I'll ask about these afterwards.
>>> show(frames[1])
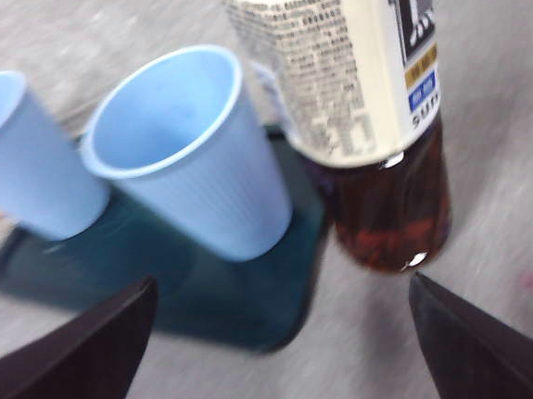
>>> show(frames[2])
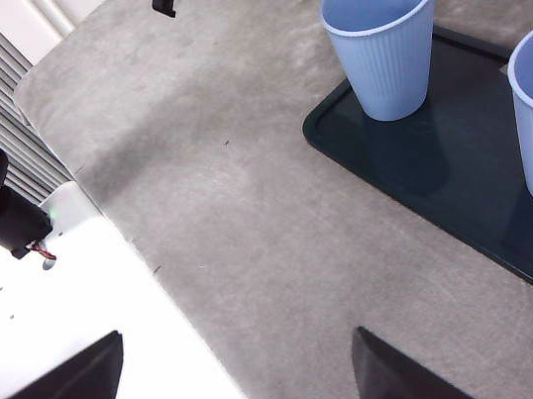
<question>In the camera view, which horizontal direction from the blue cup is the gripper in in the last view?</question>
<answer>left</answer>
